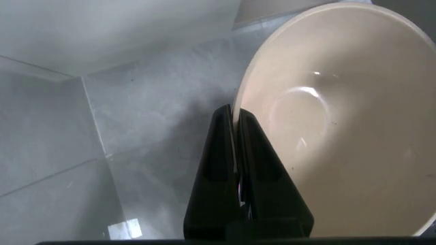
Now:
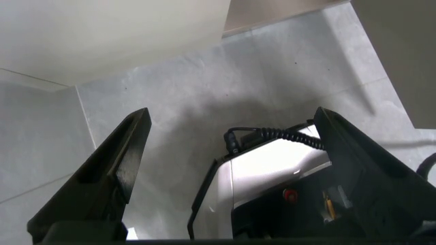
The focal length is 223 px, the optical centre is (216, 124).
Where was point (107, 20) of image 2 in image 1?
[115, 9]
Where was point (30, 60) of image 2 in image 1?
[35, 50]
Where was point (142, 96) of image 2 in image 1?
[149, 88]
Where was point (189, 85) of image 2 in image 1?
[196, 78]
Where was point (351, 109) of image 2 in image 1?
hidden
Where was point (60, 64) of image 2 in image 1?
[66, 54]
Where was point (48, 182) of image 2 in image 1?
[53, 174]
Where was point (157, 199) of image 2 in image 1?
[162, 193]
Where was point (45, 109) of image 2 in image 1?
[51, 100]
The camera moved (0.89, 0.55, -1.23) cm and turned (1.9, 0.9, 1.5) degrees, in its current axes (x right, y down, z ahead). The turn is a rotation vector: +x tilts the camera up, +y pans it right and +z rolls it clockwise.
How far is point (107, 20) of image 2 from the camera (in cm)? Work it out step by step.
Match in image 1: (115, 9)
Lens distortion: small
With the camera's turn undone = (115, 9) rotated by (-1.9, -0.9, -1.5) degrees = (110, 20)
Shift in x = 110 - 107 = 3 px, too small to triangulate
Depth by eye ≈ 30.2 cm
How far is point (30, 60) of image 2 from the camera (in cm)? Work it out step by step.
Match in image 1: (35, 50)
Lens distortion: small
With the camera's turn undone = (35, 50) rotated by (-1.9, -0.9, -1.5) degrees = (29, 62)
Shift in y = 62 - 60 = 2 px, too small to triangulate
Depth by eye ≈ 33.1 cm
